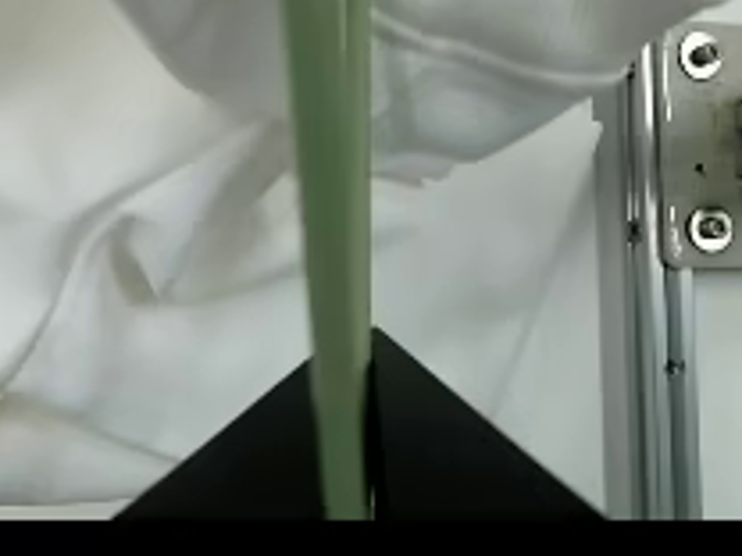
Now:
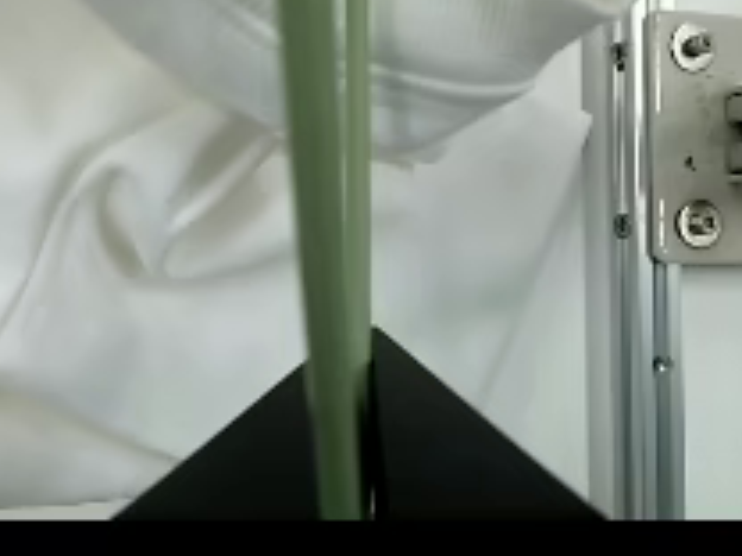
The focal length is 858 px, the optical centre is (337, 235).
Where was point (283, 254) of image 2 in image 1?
[289, 270]
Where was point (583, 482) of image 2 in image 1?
[599, 484]
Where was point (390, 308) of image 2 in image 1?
[396, 319]
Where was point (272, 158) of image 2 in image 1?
[279, 181]
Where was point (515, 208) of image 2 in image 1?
[525, 218]
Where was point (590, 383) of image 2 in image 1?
[604, 387]
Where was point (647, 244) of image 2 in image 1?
[658, 249]
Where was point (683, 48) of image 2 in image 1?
[690, 56]
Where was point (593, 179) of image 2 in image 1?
[605, 188]
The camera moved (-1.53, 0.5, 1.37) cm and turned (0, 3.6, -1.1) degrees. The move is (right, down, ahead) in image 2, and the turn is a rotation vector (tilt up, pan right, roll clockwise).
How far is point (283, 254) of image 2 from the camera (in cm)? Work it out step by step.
Same point in image 1: (289, 270)
Lens distortion: small
With the camera's turn undone = (289, 270) rotated by (0, -3.6, 1.1) degrees = (234, 269)
Parallax in x = 234 - 283 = -49 px
Pixels from centre = 234 - 337 = -103 px
Depth = (focal length × move right - pixels from centre × move ahead) / parallax = (858 × (-1.53) - (-103) × 1.37) / (-49) = (-1312.74 - (-141.11)) / (-49) = -1171.63 / (-49) = 23.9 cm
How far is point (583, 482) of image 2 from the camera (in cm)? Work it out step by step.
Same point in image 1: (599, 484)
Lens distortion: small
With the camera's turn undone = (599, 484) rotated by (0, -3.6, 1.1) degrees = (536, 484)
Parallax in x = 536 - 583 = -47 px
Pixels from centre = 536 - 337 = 199 px
Depth = (focal length × move right - pixels from centre × move ahead) / parallax = (858 × (-1.53) - 199 × 1.37) / (-47) = (-1312.74 - 272.63) / (-47) = -1585.37 / (-47) = 33.7 cm
